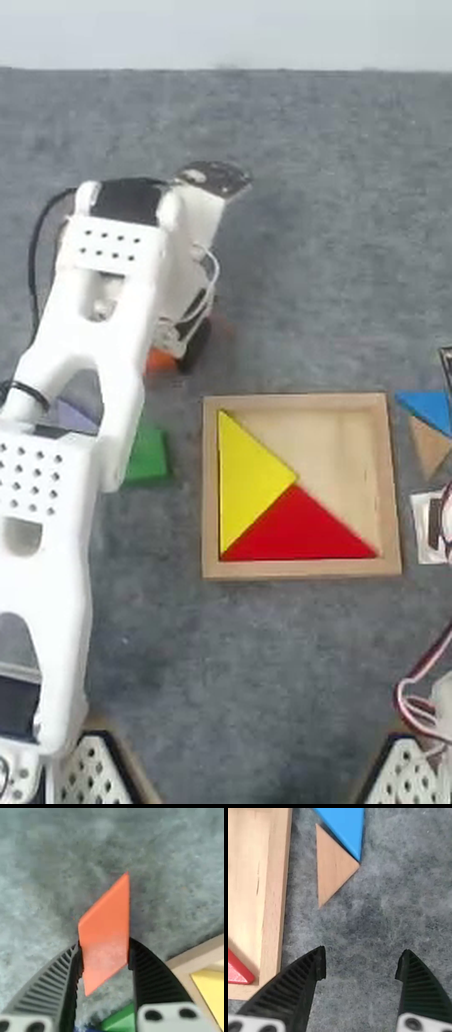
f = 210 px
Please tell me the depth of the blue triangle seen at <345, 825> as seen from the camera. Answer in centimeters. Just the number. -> 11.9
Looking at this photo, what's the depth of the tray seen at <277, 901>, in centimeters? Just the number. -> 12.1
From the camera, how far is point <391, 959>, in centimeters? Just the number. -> 13.6
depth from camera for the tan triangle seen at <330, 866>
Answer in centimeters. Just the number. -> 12.1
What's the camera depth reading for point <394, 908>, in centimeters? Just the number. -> 13.2
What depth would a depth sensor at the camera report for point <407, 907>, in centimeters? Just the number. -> 13.3
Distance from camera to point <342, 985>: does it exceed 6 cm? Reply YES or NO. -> YES.
